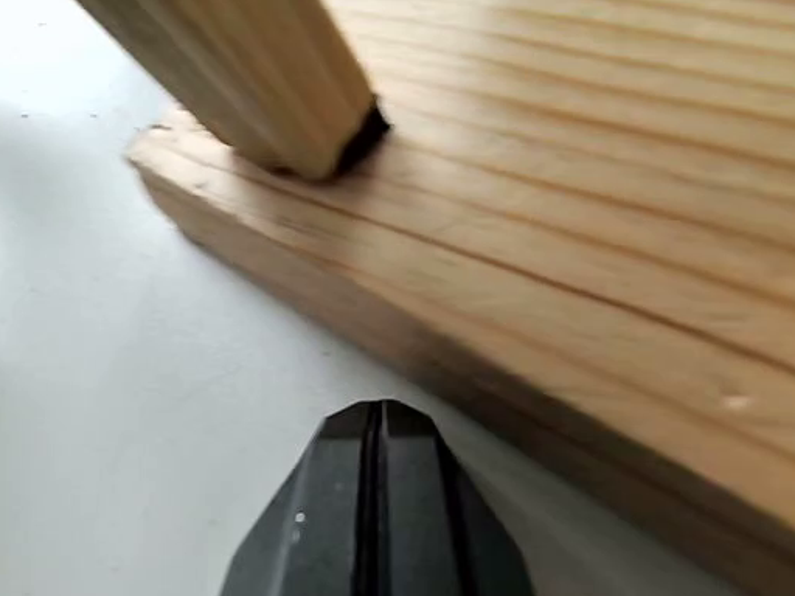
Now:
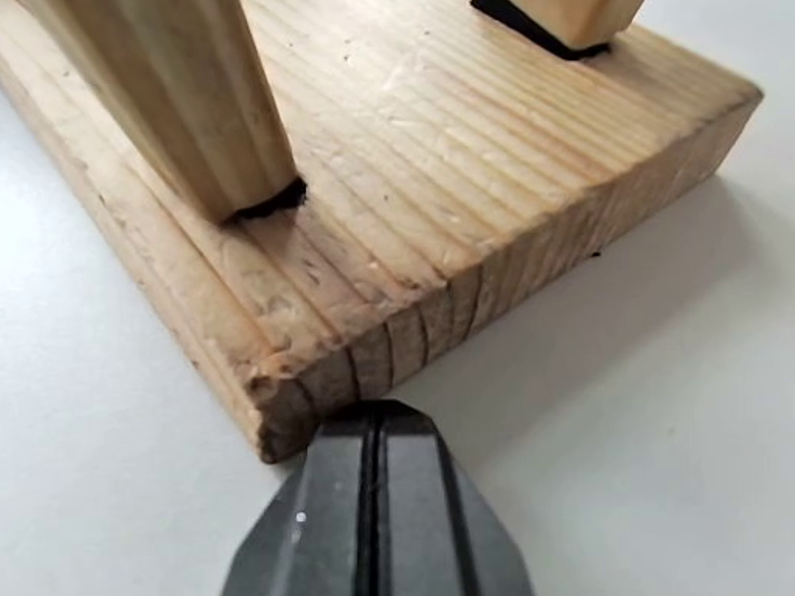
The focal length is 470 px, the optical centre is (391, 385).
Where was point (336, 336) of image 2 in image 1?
moved
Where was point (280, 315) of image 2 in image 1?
moved
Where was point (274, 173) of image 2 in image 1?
moved
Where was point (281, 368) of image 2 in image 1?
moved
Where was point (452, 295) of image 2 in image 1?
moved
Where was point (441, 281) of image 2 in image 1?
moved
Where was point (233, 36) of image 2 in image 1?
on the gripper
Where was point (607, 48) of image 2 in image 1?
out of view
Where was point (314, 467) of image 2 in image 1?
on the gripper
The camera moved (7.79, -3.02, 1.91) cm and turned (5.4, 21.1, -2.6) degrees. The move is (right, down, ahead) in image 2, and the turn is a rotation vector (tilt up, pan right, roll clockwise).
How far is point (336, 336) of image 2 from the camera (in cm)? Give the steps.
Same point in image 1: it moved, so can't triangulate
Depth ≈ 8.4 cm
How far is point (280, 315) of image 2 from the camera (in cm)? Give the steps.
Same point in image 1: it moved, so can't triangulate
Depth ≈ 8.6 cm
